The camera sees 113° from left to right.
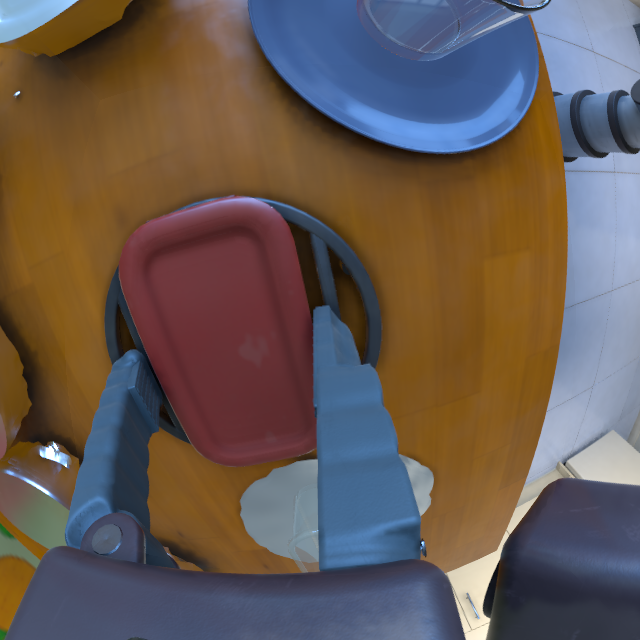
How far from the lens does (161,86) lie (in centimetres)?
14.3

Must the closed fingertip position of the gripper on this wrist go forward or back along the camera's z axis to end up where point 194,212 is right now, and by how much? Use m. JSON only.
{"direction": "back", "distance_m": 0.049}

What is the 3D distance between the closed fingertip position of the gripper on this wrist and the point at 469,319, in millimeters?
121

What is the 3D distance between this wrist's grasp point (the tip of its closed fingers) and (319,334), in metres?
0.042

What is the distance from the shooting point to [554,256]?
22.2 centimetres

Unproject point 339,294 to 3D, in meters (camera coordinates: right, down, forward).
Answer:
(0.012, -0.016, 0.208)

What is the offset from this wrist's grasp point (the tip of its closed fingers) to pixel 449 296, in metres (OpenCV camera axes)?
(0.094, -0.026, 0.026)

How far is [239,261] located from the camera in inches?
6.34

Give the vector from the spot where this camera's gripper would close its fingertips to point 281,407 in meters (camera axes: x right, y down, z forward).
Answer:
(-0.023, 0.045, 0.003)

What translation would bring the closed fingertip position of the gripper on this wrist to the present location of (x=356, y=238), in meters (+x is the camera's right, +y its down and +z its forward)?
(0.024, -0.060, 0.003)

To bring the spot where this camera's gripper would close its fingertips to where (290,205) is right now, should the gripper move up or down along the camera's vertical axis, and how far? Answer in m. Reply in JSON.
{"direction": "up", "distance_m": 0.077}

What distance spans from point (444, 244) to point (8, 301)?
1.081ft

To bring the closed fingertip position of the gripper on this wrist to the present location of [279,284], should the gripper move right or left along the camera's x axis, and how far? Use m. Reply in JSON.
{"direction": "left", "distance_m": 0.019}

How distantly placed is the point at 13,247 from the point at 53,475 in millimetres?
181

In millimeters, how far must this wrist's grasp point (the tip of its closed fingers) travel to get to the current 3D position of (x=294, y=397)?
41

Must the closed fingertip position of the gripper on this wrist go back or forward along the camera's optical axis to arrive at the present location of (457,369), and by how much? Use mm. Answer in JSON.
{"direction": "forward", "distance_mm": 51}

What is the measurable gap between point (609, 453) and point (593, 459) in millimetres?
154

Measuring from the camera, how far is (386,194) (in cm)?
18.8

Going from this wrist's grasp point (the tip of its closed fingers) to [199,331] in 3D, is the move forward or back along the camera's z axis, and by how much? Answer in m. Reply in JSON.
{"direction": "back", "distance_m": 0.022}

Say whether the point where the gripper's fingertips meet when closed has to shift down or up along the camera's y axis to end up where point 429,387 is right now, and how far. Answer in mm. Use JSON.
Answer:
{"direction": "down", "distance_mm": 45}
